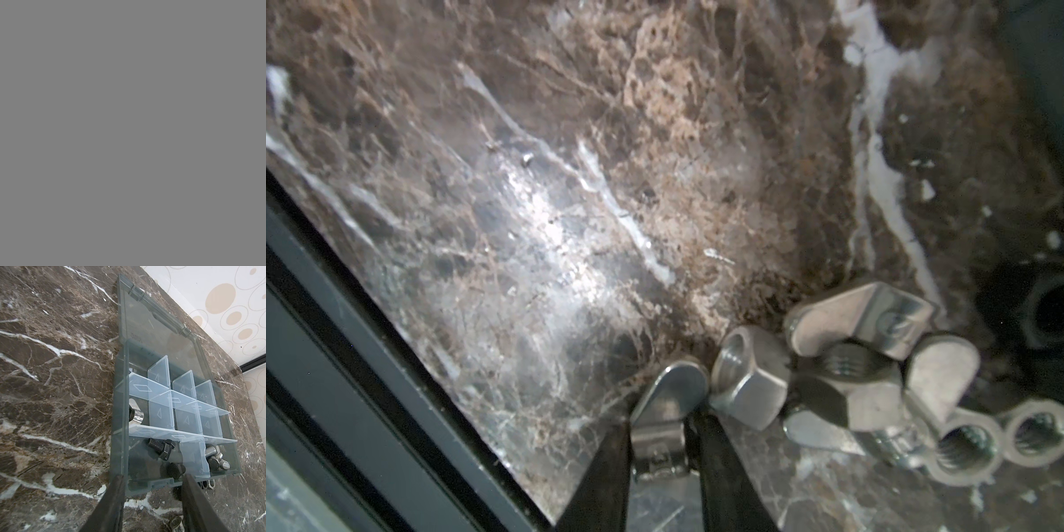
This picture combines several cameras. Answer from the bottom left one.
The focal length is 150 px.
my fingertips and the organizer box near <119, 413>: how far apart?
About 4.4 inches.
